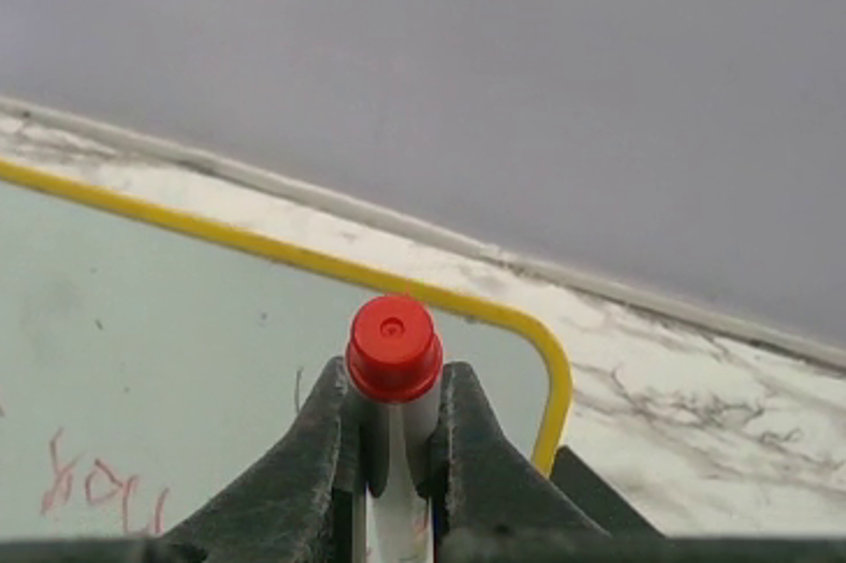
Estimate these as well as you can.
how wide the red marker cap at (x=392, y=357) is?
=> My estimate is 1.0 cm.
